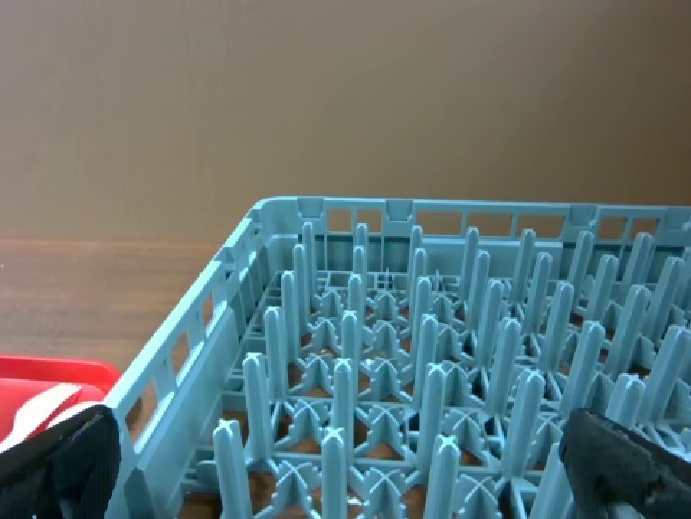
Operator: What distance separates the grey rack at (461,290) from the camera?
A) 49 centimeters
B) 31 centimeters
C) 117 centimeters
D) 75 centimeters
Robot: A)
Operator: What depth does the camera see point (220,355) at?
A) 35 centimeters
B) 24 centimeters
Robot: A)
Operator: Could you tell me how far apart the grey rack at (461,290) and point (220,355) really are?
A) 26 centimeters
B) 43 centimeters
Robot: A)
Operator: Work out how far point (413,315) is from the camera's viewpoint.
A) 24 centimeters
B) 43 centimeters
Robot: B)
